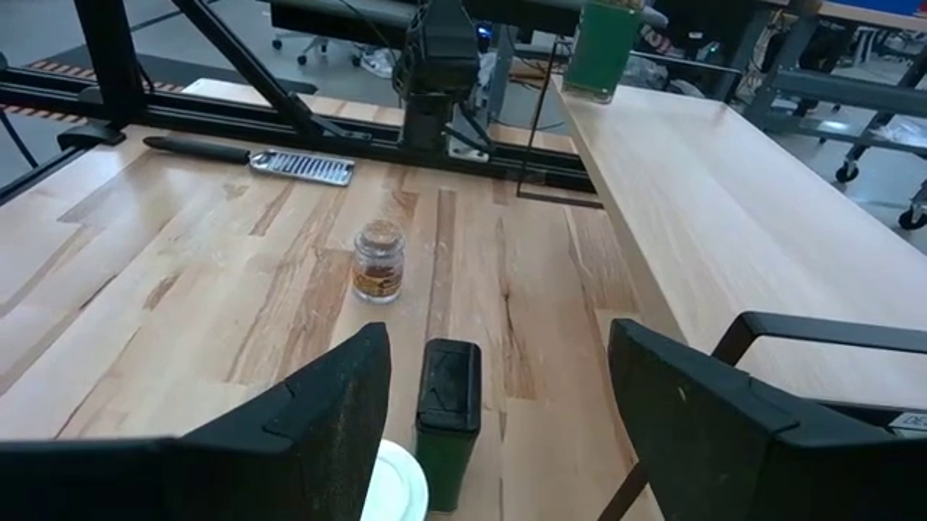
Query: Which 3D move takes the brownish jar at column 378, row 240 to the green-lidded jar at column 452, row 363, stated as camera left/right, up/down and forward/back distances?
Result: right by 59 mm, down by 70 mm, back by 117 mm
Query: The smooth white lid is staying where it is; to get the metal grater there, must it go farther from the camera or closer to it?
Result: closer
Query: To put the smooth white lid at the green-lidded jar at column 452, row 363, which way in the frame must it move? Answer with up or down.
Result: up
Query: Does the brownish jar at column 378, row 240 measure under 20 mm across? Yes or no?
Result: no
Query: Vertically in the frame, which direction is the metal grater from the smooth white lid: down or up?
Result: up
